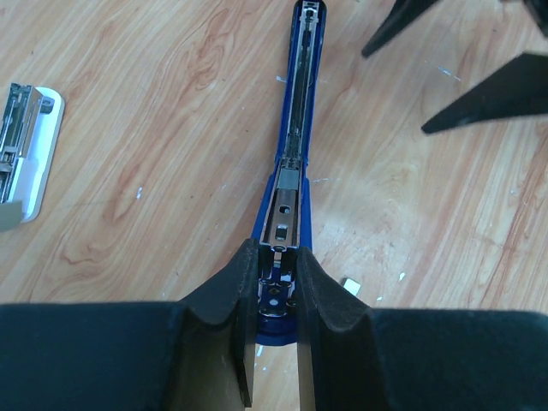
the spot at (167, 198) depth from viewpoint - 0.263 m.
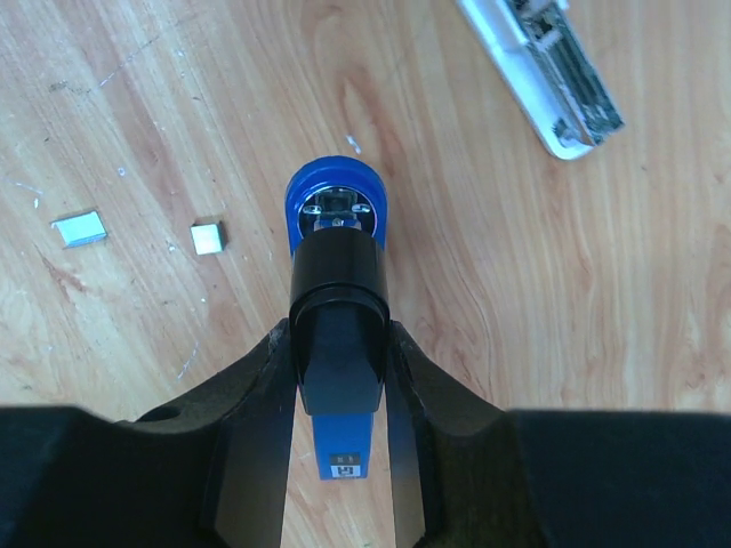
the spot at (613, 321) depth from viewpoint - 0.259 m.
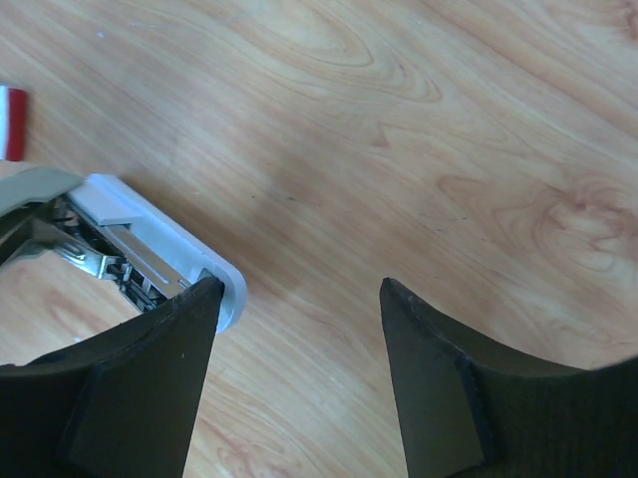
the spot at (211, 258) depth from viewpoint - 0.160 m.
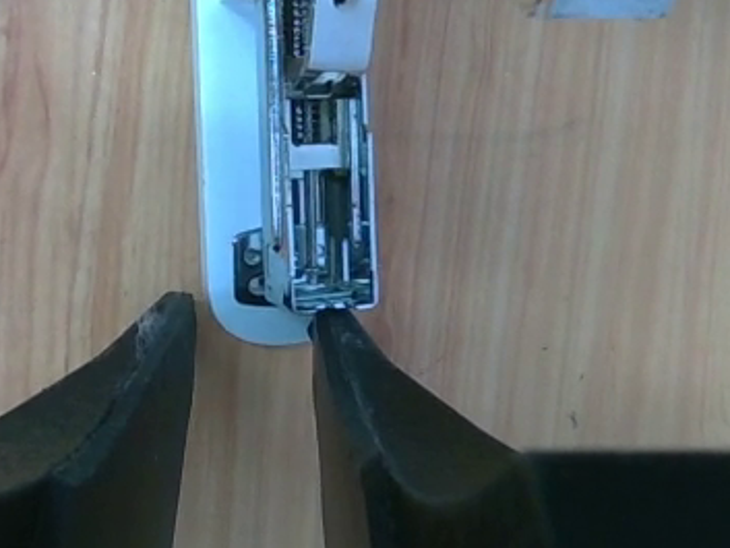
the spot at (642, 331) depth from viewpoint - 0.189 m.
